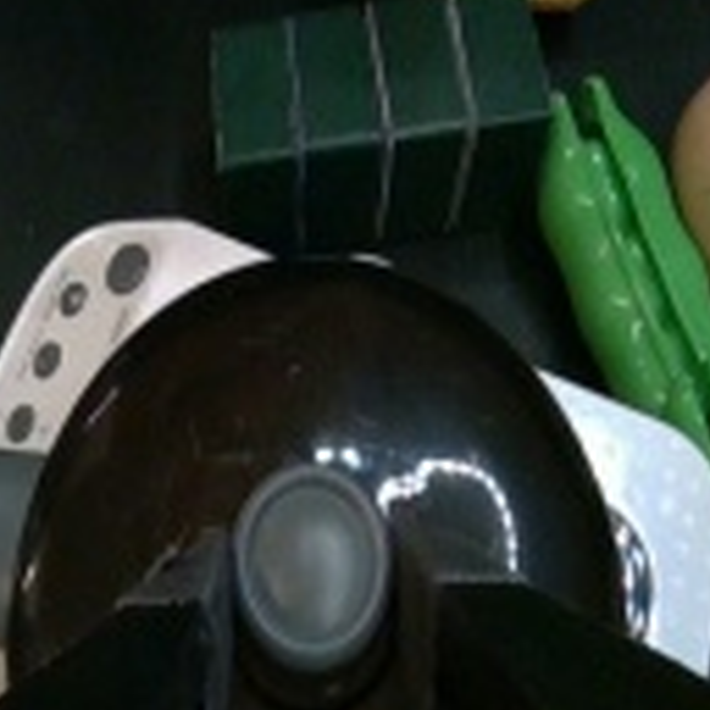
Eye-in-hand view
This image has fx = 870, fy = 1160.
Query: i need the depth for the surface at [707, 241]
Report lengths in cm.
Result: 24.5 centimetres
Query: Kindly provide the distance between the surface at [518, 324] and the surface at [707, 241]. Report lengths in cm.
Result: 5.0 centimetres
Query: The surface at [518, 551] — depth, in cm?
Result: 14.7 centimetres
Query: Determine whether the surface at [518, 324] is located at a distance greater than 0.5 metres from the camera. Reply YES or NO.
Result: NO
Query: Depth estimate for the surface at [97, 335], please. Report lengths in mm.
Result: 216 millimetres
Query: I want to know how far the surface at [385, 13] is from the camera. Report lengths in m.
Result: 0.252 metres
